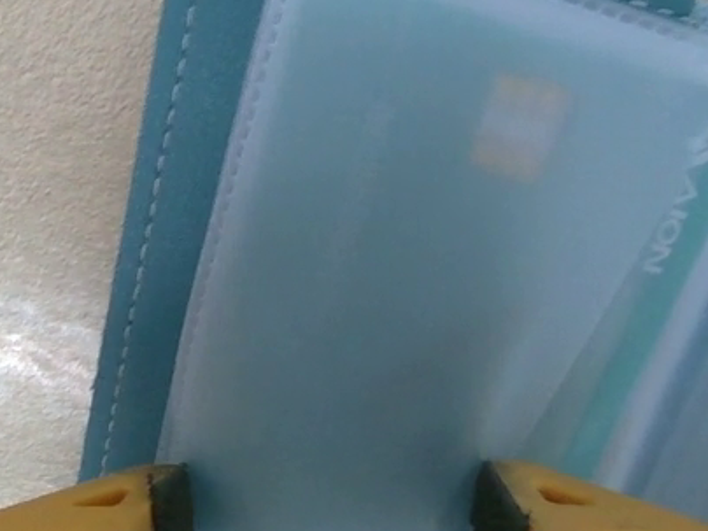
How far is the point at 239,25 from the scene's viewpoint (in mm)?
83

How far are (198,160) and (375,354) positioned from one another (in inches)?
1.29

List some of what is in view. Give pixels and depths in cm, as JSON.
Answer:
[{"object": "credit card", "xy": [544, 233], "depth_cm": 8.4}, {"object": "card holder", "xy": [172, 179], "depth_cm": 8.6}]

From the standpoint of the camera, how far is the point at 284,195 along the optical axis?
0.272 ft

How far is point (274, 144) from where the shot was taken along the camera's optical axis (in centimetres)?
8.2

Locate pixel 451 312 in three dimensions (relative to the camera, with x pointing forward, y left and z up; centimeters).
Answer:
(8.6, -1.2, -0.6)

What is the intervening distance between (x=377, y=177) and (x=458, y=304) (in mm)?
19

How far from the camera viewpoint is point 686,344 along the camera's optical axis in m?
0.091

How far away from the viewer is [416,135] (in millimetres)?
80

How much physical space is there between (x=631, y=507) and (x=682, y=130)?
0.044 metres

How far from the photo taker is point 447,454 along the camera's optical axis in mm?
91

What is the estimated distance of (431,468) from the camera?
3.60 inches

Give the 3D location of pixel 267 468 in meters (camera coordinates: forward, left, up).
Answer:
(0.091, 0.011, -0.027)

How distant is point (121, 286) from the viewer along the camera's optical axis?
90 mm
